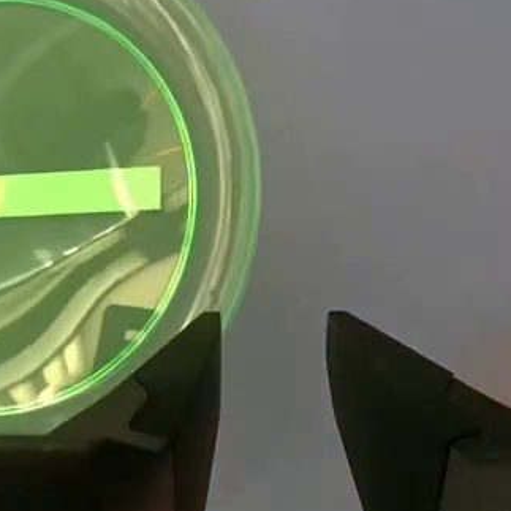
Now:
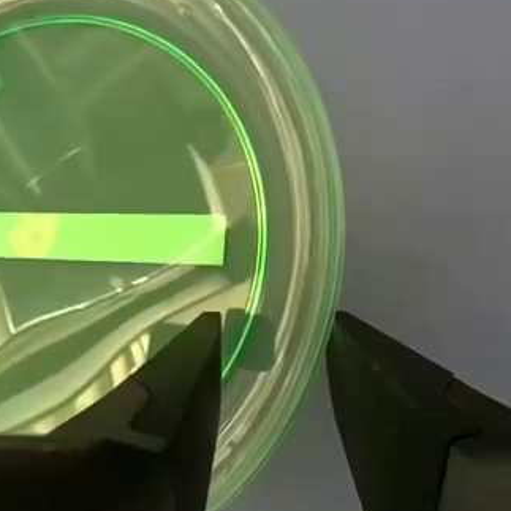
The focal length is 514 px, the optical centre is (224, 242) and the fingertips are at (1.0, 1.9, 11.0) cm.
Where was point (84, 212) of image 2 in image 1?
[27, 174]
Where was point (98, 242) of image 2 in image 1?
[47, 200]
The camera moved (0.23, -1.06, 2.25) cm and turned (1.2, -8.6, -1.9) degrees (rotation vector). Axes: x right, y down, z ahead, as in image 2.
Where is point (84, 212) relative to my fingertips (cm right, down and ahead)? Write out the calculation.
In image 1: (27, 174)
Lens distortion: small
With the camera's turn undone = (27, 174) rotated by (-1.2, 8.6, 1.9) degrees = (114, 183)
Shift in x = 114 - 84 = 30 px
Pixels from centre = 114 - 224 = -110 px
Depth = (focal length · move right - pixels from centre · move ahead) / shift = (514 · 0.23 - (-110) · 2.25) / 30 = (118.22 - (-247.5)) / 30 = 365.72 / 30 = 12.2 cm
Right of the camera = (x - centre x) · depth / focal length = (84 - 224) · 12.2 / 514 = -3.3 cm
Down from the camera = (y - centre y) · depth / focal length = (212 - 242) · 12.2 / 514 = -0.7 cm
Offset = (right, down, depth) - fingertips = (-3.3, -0.7, 12.2) - (1.0, 1.9, 11.0) = (-4.3, -2.6, 1.2) cm
Is that point where the fingertips would close? no
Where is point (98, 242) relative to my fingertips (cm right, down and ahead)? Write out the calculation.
In image 1: (47, 200)
Lens distortion: small
With the camera's turn undone = (47, 200) rotated by (-1.2, 8.6, 1.9) degrees = (131, 208)
Shift in y = 208 - 242 = -34 px
Pixels from centre = 208 - 242 = -34 px
Depth = (focal length · move down - pixels from centre · move ahead) / shift = (514 · (-1.06) - (-34) · 2.25) / (-34) = (-544.84 - (-76.5)) / (-34) = -468.34 / (-34) = 13.8 cm
Right of the camera = (x - centre x) · depth / focal length = (98 - 224) · 13.8 / 514 = -3.4 cm
Down from the camera = (y - centre y) · depth / focal length = (242 - 242) · 13.8 / 514 = 0.0 cm
Offset = (right, down, depth) - fingertips = (-3.4, 0.0, 13.8) - (1.0, 1.9, 11.0) = (-4.4, -1.9, 2.8) cm
Is that point where the fingertips would close? no
